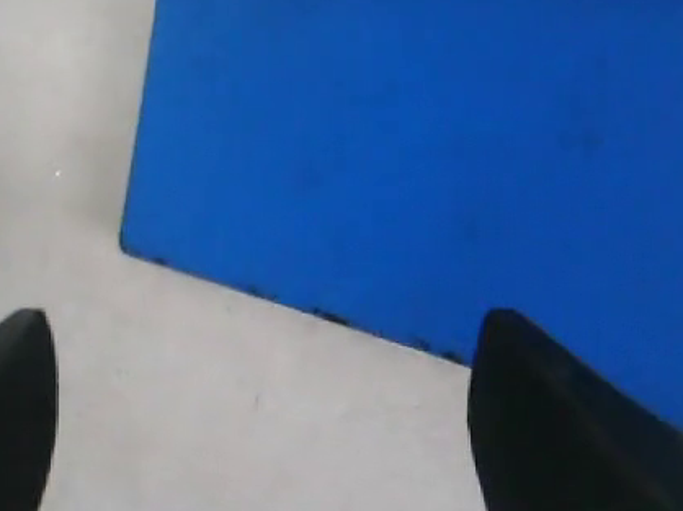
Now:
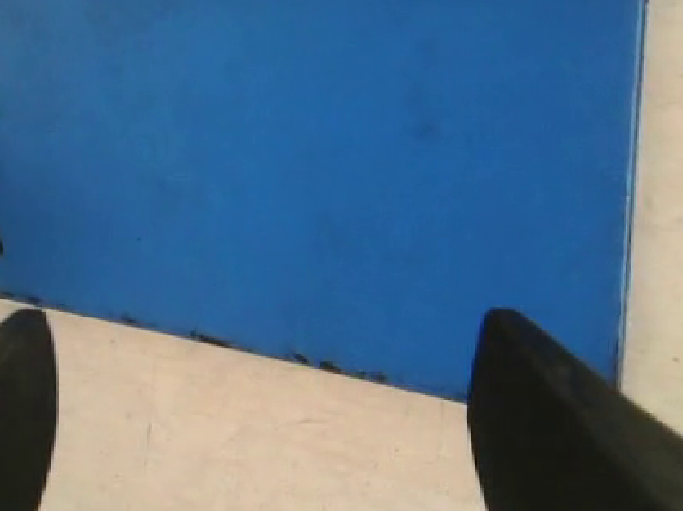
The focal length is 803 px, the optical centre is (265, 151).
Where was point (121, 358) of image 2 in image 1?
[238, 328]
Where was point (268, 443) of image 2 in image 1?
[377, 425]
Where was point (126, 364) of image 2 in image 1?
[242, 334]
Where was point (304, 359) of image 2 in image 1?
[427, 347]
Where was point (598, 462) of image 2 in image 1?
on the gripper
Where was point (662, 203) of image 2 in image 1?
out of view
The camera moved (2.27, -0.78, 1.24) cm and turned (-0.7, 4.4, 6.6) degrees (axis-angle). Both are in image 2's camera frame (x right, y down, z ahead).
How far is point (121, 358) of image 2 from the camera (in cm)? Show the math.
Match in image 1: (238, 328)
Lens distortion: small
Without the rotation = (238, 328) rotated by (0.7, -4.4, -6.6) degrees = (196, 324)
Parallax in x = 196 − 121 = 75 px
Pixels from centre = 196 − 265 = -69 px
Depth = (focal length × move right − pixels from centre × move ahead) / parallax = (803 × 2.27 − (-69) × 1.24) / 75 = (1822.81 − (-85.56)) / 75 = 1908.37 / 75 = 25.4 cm
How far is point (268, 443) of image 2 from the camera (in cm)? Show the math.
Match in image 1: (377, 425)
Lens distortion: small
Without the rotation = (377, 425) rotated by (0.7, -4.4, -6.6) degrees = (344, 401)
Parallax in x = 344 − 268 = 76 px
Pixels from centre = 344 − 265 = 79 px
Depth = (focal length × move right − pixels from centre × move ahead) / parallax = (803 × 2.27 − 79 × 1.24) / 76 = (1822.81 − 97.96) / 76 = 1724.85 / 76 = 22.7 cm
